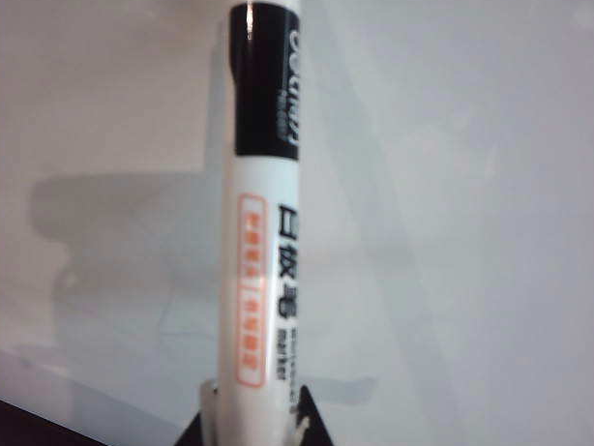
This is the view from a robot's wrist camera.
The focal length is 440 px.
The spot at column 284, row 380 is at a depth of 9cm.
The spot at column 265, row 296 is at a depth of 9cm.
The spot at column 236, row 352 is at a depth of 9cm.
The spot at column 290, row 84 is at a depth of 10cm.
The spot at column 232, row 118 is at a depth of 9cm.
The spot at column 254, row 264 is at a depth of 9cm.
